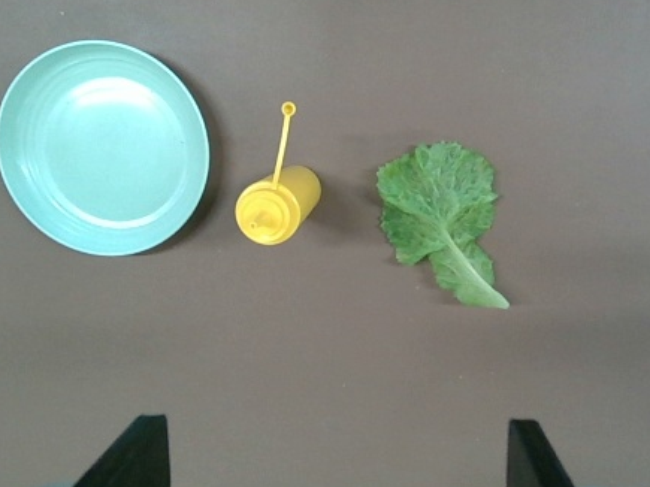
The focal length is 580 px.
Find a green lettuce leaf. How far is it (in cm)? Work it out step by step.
Pixel: (435, 190)
Endpoints: (432, 145), (447, 289)
Size in the image = sqrt((447 - 432)^2 + (289 - 145)^2) = 145 px
Real size ≈ 13.8 cm
Distance from the camera = focal length * real size / size in the image = 580 * 13.8 / 145 = 55.2 cm
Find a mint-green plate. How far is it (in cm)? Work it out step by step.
Pixel: (100, 129)
Endpoints: (102, 41), (102, 254)
Size in the image = 254 - 41 = 213 px
Real size ≈ 19.8 cm
Distance from the camera = focal length * real size / size in the image = 580 * 19.8 / 213 = 53.9 cm
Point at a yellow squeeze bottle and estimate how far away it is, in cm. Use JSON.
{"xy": [277, 203], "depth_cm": 41.1}
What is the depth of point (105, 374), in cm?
59.8
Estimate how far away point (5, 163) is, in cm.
53.5
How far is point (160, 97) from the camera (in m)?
0.538
